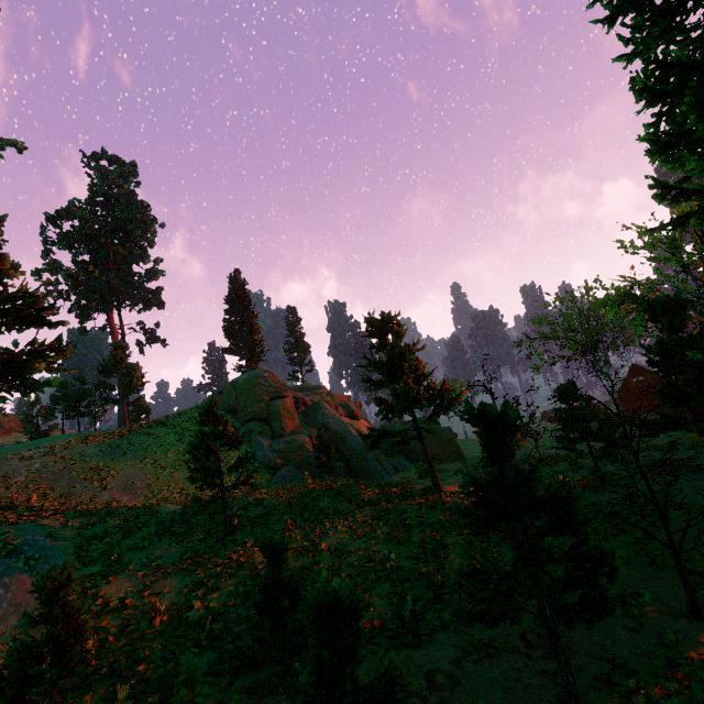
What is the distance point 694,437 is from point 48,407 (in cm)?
5959

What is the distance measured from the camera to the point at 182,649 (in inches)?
388

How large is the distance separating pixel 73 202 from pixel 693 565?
68.0 metres

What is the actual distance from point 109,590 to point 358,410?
4187 cm

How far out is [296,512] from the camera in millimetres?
18031

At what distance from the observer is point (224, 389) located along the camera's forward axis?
108 feet

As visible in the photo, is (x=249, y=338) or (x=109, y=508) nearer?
(x=109, y=508)

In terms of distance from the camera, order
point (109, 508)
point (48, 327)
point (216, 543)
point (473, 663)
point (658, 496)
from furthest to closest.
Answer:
point (48, 327) → point (109, 508) → point (658, 496) → point (216, 543) → point (473, 663)

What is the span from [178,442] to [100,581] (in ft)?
56.4

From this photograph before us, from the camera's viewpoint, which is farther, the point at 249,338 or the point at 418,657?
the point at 249,338

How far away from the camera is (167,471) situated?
26.3 m

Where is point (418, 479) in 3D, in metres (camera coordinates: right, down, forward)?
(5.08, 9.71, 26.89)

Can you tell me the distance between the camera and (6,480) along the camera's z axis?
2402 centimetres

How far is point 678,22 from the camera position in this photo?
11703 millimetres

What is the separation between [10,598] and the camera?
37.2ft

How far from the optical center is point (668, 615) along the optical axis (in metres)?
9.57

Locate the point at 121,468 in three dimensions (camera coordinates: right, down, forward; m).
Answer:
(-16.92, 8.52, 25.84)

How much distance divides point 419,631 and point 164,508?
14.6m

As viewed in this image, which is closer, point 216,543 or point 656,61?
point 656,61

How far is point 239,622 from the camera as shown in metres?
10.7

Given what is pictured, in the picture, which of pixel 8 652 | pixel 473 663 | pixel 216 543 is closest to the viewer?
pixel 8 652

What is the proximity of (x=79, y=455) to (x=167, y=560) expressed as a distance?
19.2 meters

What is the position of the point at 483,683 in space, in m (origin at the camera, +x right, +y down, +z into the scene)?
(2.99, 7.53, 8.00)
